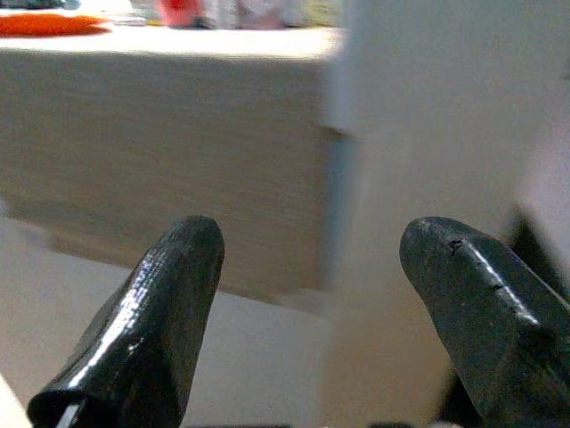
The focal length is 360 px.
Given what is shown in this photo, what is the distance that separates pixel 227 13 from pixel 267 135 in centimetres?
38.1

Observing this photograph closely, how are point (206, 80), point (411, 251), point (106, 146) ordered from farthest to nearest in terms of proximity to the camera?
point (106, 146)
point (206, 80)
point (411, 251)

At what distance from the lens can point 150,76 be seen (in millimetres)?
236

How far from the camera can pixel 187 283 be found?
0.237ft

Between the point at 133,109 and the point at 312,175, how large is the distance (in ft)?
0.442

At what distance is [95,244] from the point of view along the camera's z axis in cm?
34.9

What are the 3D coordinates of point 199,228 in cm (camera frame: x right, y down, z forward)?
(-2.1, 0.5, 8.9)

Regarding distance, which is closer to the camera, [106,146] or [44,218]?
[106,146]

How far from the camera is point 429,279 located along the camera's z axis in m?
0.090

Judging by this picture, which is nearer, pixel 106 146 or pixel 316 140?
pixel 316 140

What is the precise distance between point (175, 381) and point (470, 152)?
189 mm

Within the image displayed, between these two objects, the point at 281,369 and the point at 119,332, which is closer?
the point at 119,332

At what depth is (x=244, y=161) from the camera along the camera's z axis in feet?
0.801

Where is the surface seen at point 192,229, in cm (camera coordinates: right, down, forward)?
(-2.2, 0.5, 8.7)

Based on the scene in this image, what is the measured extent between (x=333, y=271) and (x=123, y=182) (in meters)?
0.182

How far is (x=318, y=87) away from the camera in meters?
0.204

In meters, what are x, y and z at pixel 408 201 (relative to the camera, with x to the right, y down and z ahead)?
(0.076, -0.005, 0.222)

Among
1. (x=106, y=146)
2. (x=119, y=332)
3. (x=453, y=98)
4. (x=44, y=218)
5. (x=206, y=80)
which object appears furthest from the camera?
(x=44, y=218)

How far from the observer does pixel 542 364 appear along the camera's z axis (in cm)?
5.6

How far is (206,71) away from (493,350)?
0.211m

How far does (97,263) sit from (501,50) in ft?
1.231

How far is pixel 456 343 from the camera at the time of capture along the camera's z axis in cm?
7.8

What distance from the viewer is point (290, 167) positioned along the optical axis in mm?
235
